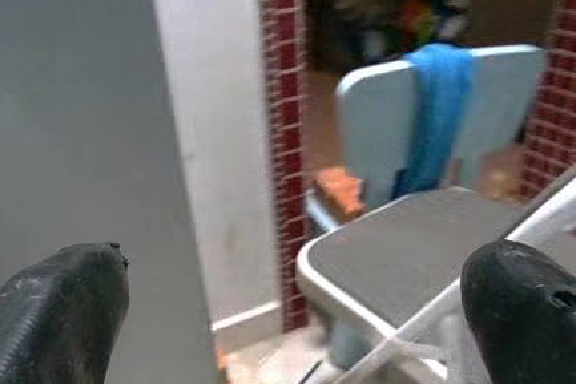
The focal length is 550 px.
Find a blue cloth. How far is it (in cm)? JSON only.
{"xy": [443, 67], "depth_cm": 83.9}
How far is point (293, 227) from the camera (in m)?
1.13
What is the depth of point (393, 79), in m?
0.84
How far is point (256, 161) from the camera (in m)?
1.04
